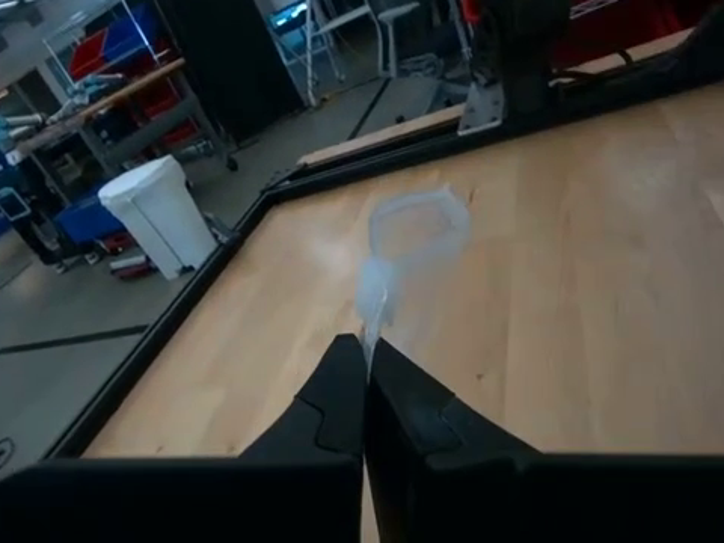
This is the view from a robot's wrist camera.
So how far away from us is point (294, 311) in this picture (meters)? Number only.
=> 0.46
Quick sanity check: point (527, 379) more than 0.2 m out from the camera?
=> Yes.
Does point (216, 26) or point (202, 252) sit farther from the camera?
=> point (216, 26)
What's the z-distance of point (205, 325) from the camera (meters)? Number only.
=> 0.51
